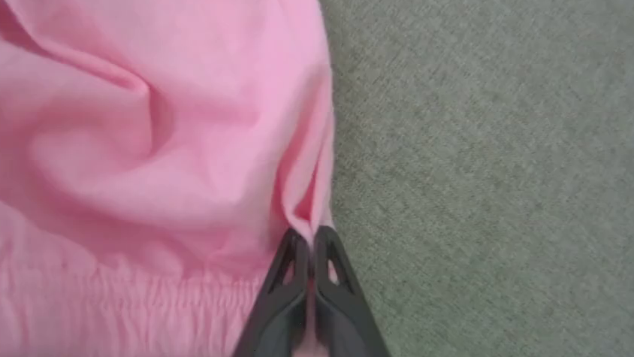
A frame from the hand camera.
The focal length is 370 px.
Along the camera's viewing axis, the point at x=559, y=337 is 134 millimeters out.
The real-world distance between the point at x=559, y=337 and the point at x=161, y=268 is approximately 141 millimeters.
Measured in 3D, the distance from the point at x=137, y=86 to the point at x=486, y=182 is 119 millimeters.
From the camera's viewpoint, the closer of the point at x=161, y=268 and the point at x=486, y=182 is the point at x=161, y=268.
In camera coordinates, the point at x=485, y=101 has a depth of 139 millimeters.
